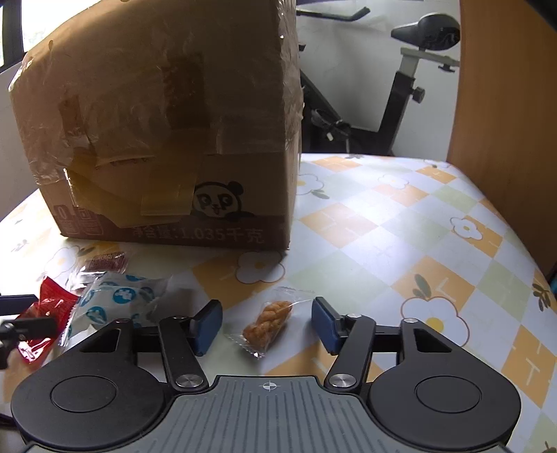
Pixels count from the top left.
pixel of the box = (x=157, y=139)
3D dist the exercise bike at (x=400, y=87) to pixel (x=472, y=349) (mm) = 808
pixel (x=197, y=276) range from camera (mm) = 205
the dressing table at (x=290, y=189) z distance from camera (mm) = Dressing table not found.
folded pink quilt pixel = Folded pink quilt not visible.
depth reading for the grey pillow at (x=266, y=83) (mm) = Not found.
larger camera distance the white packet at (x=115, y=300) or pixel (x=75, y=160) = pixel (x=75, y=160)
